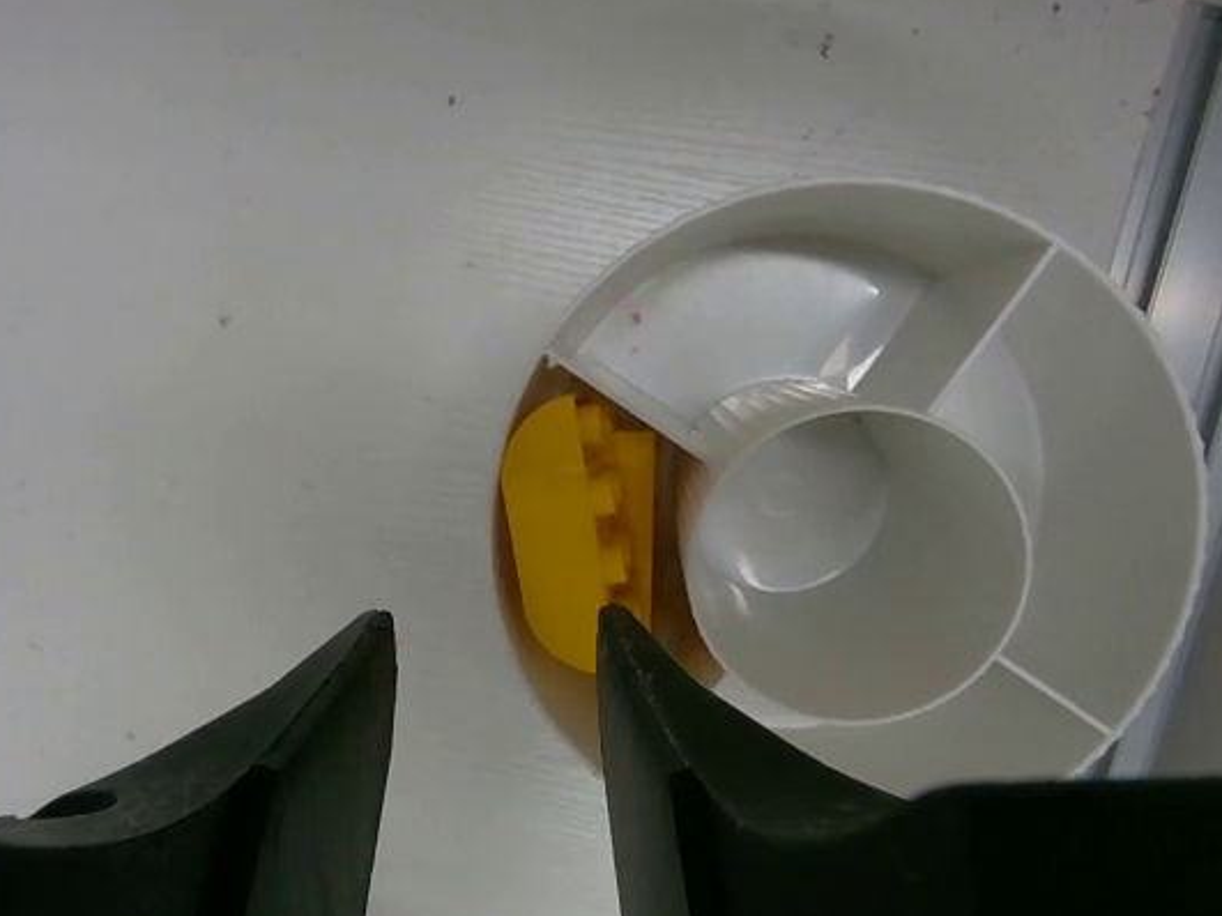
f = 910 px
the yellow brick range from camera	7.9 in
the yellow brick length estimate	2.4 in
